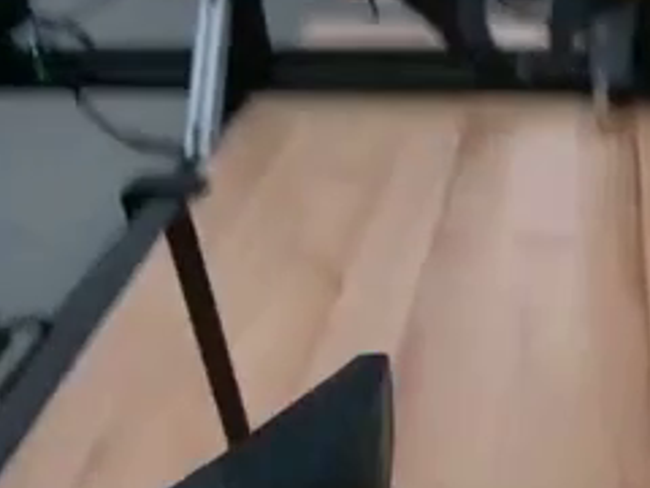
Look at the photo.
Quick sanity check: the spot at <234, 253> more than 0.3 m out from the camera?
1: Yes
2: No
1

Report the point-to-point distance between the spot at <234, 253> and the spot at <350, 172>.
1: 0.68 m
2: 0.12 m
3: 0.22 m
4: 0.38 m
2

Tell me: the spot at <28, 286> or the spot at <599, 253>, which is nearer the camera?
1: the spot at <599, 253>
2: the spot at <28, 286>
1

Can you tell me which is farther away, the spot at <594, 424> or the spot at <350, 172>?
1: the spot at <594, 424>
2: the spot at <350, 172>
2

